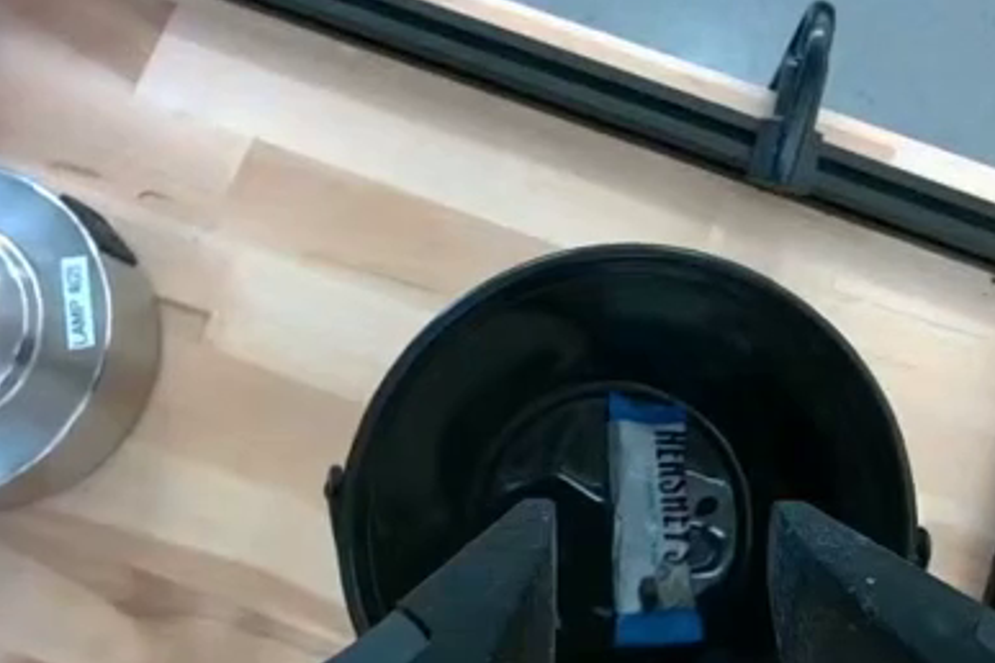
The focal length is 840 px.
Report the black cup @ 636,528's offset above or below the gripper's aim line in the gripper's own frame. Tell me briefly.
Go 9.2 cm down.

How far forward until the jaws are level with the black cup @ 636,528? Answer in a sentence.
The approach depth from the fingertips to the black cup @ 636,528 is about 17.4 cm.

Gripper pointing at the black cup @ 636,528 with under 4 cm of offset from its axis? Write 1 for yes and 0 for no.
0

